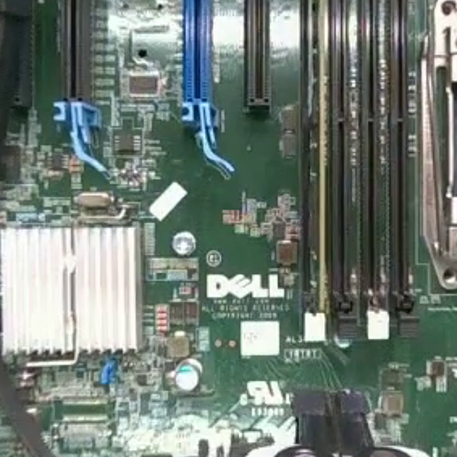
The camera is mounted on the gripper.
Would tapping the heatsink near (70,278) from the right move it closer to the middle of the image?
no
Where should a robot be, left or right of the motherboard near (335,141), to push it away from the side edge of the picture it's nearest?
right
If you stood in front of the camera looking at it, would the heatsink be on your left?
no
